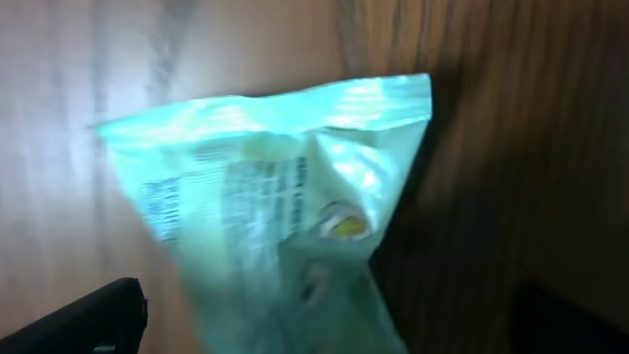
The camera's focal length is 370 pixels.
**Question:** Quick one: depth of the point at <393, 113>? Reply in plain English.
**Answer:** Maybe 80 mm.

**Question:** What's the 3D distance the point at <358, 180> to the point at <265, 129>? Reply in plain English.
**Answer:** It comes to 25 mm.

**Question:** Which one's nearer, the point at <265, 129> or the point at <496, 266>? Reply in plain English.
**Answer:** Going with the point at <265, 129>.

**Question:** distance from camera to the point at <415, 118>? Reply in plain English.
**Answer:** I'd estimate 79 mm.

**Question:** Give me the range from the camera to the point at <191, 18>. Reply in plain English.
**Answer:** The point at <191, 18> sits about 105 mm away.

